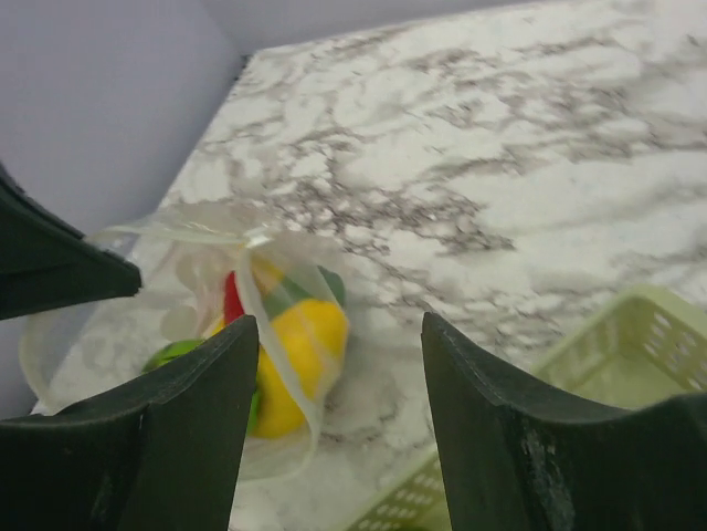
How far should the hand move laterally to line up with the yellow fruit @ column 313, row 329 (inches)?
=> 1 inch to the left to line up with the yellow fruit @ column 313, row 329.
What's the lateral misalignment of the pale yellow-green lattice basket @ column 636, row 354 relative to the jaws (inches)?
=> It's 8 inches to the right.
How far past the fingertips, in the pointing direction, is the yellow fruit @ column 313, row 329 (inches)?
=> 3 inches forward.
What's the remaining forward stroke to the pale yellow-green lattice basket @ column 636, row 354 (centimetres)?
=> Something like 6 centimetres.
